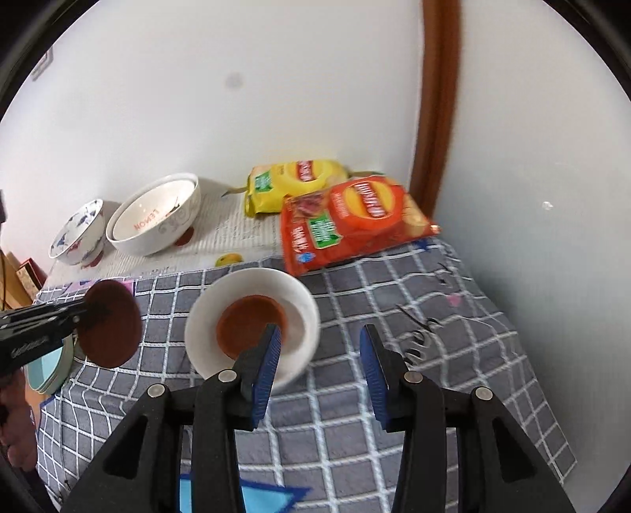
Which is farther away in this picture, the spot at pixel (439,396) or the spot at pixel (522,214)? the spot at pixel (522,214)
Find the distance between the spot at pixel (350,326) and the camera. around 24.6 cm
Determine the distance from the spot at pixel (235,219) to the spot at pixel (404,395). around 38.1 cm
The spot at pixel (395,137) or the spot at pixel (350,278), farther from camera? the spot at pixel (395,137)
